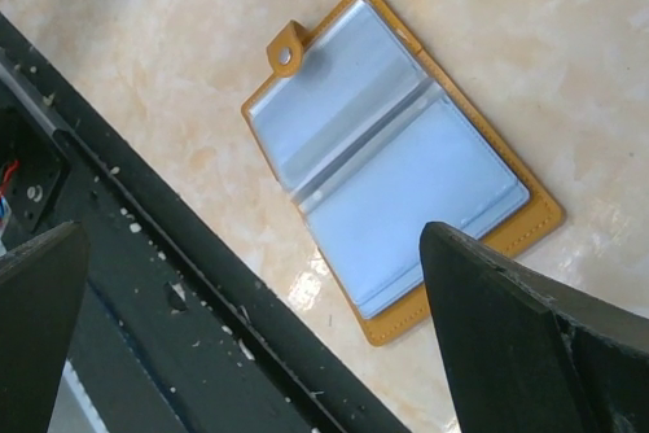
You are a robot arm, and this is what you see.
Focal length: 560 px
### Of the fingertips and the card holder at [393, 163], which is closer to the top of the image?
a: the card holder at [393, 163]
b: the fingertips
a

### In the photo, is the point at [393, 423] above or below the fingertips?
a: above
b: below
b

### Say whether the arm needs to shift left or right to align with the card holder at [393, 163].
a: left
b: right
b

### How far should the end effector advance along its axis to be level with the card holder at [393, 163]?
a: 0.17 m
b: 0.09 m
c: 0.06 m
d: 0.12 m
b

